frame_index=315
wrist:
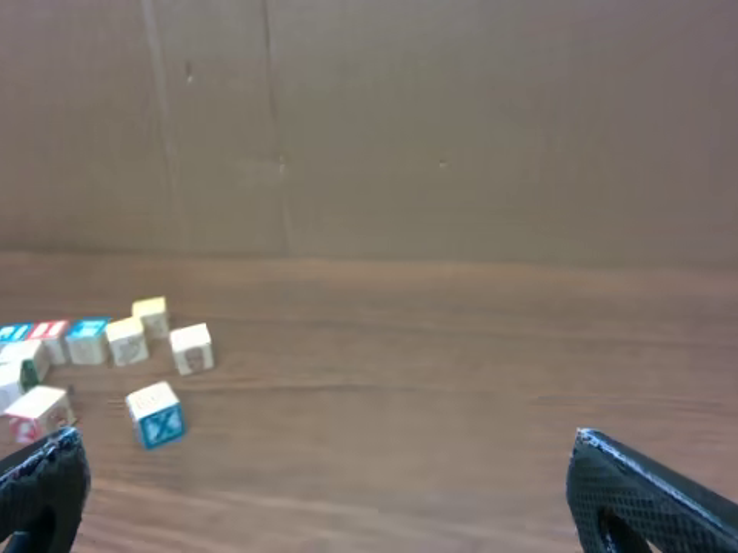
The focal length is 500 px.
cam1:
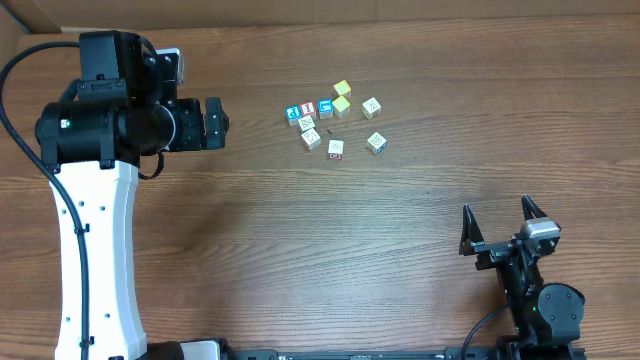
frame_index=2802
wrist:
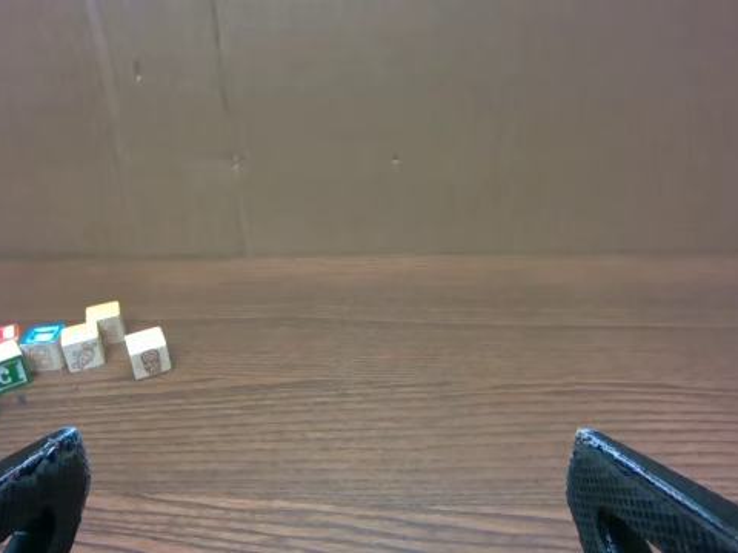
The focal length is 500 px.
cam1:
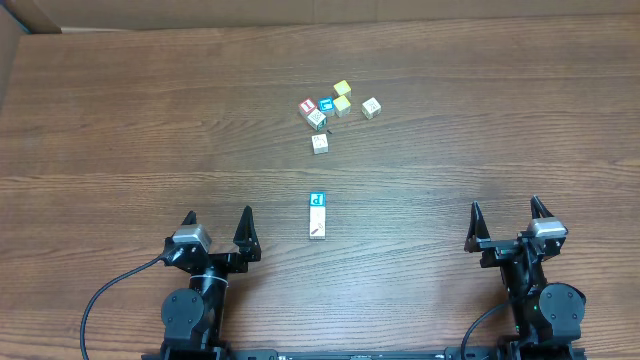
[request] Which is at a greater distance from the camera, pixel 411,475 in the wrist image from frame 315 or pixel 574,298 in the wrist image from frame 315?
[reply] Pixel 574,298 in the wrist image from frame 315
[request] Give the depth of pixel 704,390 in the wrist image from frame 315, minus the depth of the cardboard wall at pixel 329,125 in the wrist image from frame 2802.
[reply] -0.165 metres
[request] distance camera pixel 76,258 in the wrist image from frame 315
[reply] 0.661 metres
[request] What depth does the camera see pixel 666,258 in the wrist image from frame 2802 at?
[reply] 0.612 metres
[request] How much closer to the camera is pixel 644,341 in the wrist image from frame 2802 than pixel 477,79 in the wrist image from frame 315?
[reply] 0.089 metres
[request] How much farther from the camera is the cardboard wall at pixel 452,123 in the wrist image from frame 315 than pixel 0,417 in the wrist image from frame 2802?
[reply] 0.201 metres
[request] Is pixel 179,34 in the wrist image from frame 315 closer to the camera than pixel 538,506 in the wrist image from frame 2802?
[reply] No
